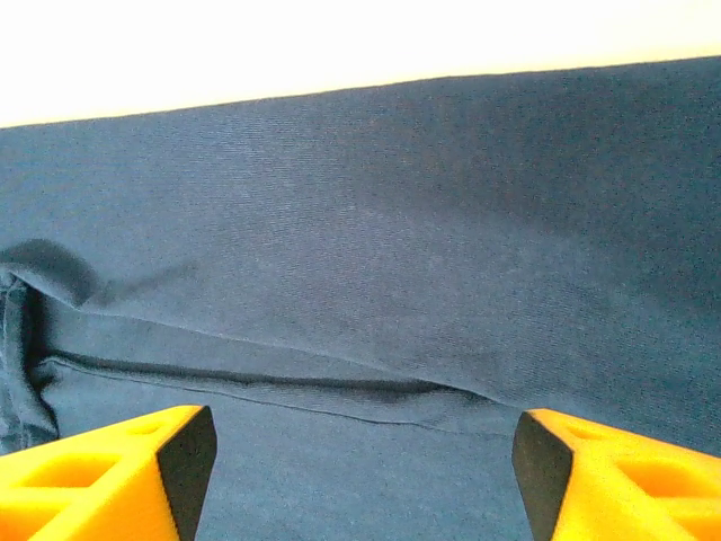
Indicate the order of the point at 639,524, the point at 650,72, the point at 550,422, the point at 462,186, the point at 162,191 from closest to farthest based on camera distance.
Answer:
the point at 639,524 < the point at 550,422 < the point at 650,72 < the point at 462,186 < the point at 162,191

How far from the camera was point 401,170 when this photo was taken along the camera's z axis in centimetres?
15.0

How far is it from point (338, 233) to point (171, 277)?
0.291 ft

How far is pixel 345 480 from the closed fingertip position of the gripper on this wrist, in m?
0.096

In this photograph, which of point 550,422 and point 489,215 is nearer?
point 550,422

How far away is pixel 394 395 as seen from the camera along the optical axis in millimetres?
161

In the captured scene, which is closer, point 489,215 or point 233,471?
point 489,215

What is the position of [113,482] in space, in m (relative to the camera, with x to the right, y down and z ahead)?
(-0.034, 0.030, 0.062)

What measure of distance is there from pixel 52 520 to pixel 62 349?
235 millimetres

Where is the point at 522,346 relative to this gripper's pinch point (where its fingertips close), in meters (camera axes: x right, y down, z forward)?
(0.050, -0.010, 0.045)

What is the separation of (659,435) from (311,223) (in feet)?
0.423

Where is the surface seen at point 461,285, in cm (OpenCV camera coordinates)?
(3.4, 0.5, 14.6)

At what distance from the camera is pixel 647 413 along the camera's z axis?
125 millimetres

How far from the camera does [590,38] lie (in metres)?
0.121

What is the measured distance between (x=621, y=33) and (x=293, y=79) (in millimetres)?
106

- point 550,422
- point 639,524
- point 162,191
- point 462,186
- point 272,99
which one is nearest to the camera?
point 639,524

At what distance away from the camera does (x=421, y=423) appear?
0.158 meters

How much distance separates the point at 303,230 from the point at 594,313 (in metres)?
0.103

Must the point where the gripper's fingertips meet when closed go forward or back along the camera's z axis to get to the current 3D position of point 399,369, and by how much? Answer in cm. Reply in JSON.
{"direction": "forward", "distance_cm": 6.5}

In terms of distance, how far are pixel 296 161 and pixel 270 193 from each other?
1.7 cm

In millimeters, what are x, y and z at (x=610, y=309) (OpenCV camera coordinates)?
(72, 11, 125)

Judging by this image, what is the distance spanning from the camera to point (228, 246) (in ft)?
0.611

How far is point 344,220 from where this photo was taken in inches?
6.36

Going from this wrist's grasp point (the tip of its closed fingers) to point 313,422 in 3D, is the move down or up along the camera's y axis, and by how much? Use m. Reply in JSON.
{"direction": "down", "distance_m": 0.027}

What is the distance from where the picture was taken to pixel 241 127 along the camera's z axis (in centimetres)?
17.5

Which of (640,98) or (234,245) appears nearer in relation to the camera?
(640,98)

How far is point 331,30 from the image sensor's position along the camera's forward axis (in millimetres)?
155
